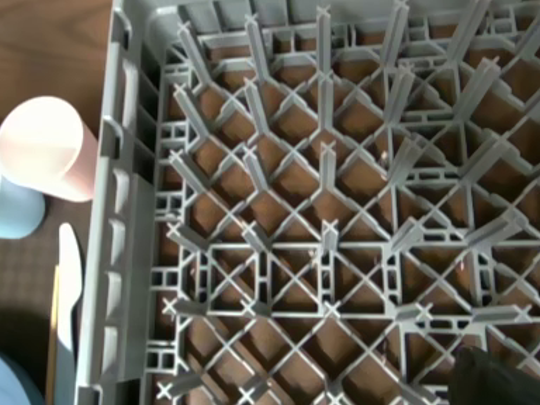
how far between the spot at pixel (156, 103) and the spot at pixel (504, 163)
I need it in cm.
29.7 cm

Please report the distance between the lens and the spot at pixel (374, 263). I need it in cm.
36.7 cm

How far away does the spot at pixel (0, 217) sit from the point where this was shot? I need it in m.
0.350 m

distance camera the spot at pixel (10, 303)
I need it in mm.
397 mm

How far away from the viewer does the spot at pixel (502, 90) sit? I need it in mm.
386 mm

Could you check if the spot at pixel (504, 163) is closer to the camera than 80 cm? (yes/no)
yes

